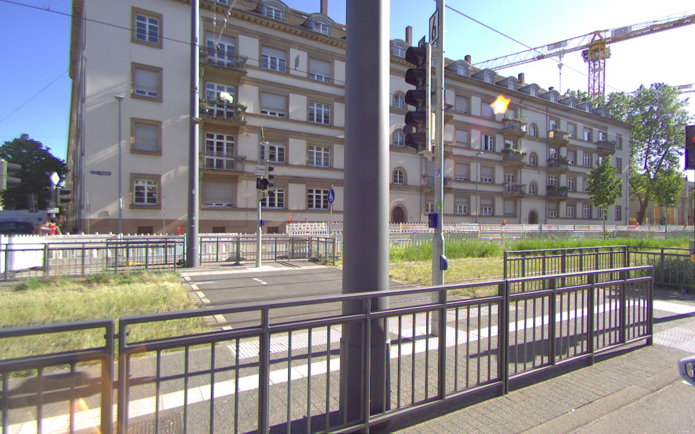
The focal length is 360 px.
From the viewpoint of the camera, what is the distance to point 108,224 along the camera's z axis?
20498 mm

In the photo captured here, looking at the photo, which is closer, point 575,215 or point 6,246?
point 6,246

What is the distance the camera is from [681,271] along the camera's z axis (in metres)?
8.77

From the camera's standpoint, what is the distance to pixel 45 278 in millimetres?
8547

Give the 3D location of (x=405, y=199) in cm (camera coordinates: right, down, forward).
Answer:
(486, -170, 3120)

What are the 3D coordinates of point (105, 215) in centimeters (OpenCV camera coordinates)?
(-1403, -24, 2045)

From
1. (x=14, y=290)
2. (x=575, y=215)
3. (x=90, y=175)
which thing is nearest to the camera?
(x=14, y=290)

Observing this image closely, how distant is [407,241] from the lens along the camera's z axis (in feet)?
56.7

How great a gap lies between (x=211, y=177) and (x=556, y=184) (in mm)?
37129

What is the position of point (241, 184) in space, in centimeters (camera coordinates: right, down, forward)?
(-741, -227, 2422)

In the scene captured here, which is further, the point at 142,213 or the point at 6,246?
the point at 142,213

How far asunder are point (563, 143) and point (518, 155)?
8712 mm

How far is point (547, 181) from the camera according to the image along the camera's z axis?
42059 millimetres

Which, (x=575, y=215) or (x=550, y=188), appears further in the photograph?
(x=575, y=215)

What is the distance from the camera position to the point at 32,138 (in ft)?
149

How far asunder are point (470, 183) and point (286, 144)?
19037mm

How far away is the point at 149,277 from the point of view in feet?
30.1

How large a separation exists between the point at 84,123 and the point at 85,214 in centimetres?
494

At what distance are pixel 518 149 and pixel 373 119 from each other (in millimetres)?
39839

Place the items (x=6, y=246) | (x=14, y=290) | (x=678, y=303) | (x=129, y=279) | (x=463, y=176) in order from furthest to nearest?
(x=463, y=176), (x=6, y=246), (x=129, y=279), (x=14, y=290), (x=678, y=303)

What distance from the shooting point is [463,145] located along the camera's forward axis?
114ft

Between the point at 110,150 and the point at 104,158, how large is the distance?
555 mm

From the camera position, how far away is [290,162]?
84.9 ft
